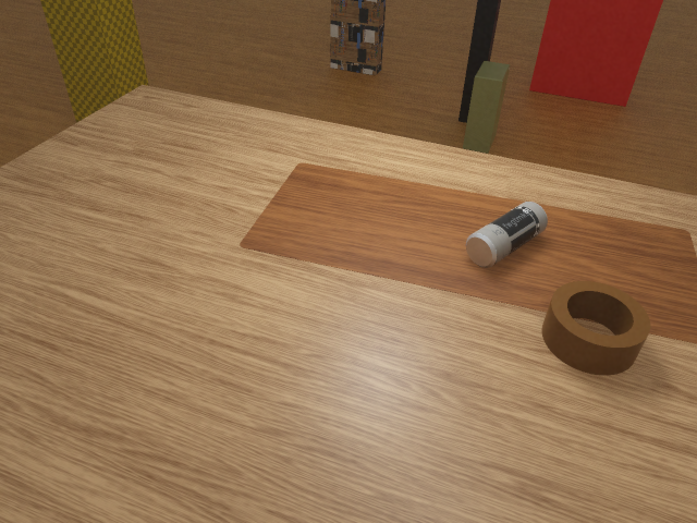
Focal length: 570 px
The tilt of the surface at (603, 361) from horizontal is 90 degrees.
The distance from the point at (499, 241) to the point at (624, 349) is 21.9 cm.
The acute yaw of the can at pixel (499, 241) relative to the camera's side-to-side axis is 42 degrees.
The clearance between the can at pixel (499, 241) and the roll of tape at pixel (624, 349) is 9.9 cm.
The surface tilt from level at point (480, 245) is 89 degrees.
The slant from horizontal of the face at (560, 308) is 0 degrees.
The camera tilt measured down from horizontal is 39 degrees.
